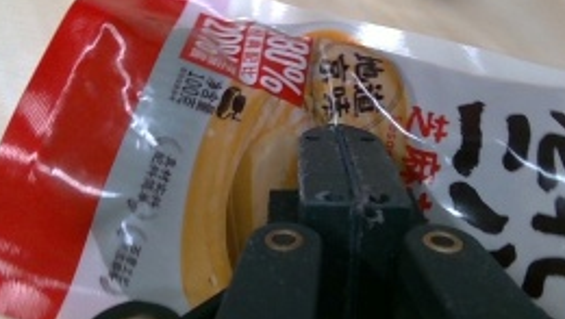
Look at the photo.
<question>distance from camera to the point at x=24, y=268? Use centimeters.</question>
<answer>9.5 cm</answer>
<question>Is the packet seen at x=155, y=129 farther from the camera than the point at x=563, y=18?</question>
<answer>no</answer>
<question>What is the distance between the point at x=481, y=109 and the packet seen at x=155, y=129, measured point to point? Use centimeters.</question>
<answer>6.5 cm</answer>
